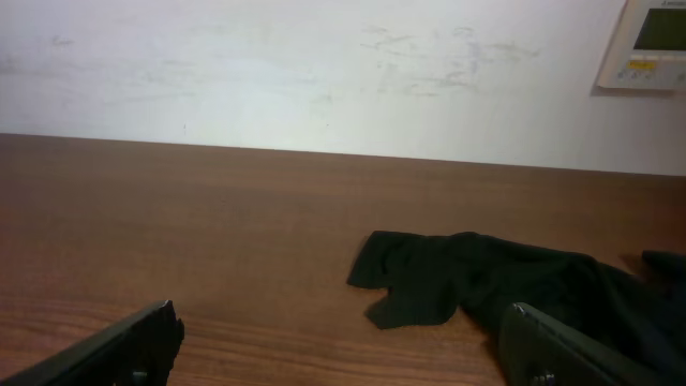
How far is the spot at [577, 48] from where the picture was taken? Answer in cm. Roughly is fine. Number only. 52
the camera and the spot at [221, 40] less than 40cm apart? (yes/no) no
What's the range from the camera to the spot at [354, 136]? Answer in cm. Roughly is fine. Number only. 62
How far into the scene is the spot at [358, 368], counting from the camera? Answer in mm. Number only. 267
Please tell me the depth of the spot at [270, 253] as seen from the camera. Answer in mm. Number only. 384
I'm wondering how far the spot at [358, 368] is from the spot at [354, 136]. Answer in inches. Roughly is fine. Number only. 17
